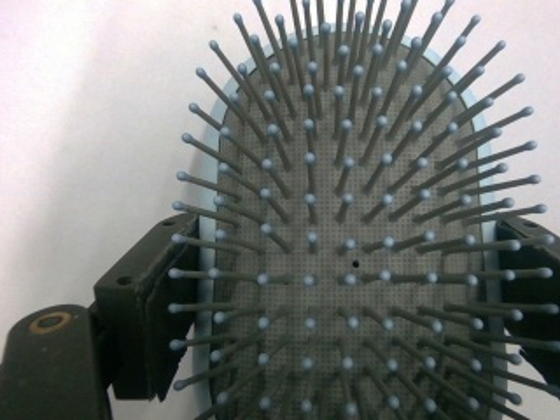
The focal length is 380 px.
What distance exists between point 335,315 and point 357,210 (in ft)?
0.070

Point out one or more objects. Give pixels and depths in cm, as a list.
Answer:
- hairbrush (349, 228): 7.6 cm

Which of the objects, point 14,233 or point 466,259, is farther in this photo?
point 14,233

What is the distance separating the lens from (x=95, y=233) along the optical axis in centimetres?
11.2

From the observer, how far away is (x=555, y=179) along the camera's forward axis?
0.106 m

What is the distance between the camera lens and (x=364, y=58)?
0.081 meters

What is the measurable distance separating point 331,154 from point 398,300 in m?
0.032

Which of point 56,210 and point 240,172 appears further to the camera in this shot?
point 56,210

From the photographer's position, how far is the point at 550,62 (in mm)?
113

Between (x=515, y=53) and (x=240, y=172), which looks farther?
(x=515, y=53)

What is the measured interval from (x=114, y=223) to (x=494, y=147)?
113 millimetres

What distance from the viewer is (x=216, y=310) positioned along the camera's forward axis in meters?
0.073

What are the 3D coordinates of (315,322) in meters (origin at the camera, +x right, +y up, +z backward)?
(0.007, -0.022, -0.074)

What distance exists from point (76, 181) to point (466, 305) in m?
0.108

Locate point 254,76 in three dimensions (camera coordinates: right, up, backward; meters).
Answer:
(-0.006, 0.030, -0.086)

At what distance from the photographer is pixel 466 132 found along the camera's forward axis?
8.0cm

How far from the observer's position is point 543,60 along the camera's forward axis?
0.113m

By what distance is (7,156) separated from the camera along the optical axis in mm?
117
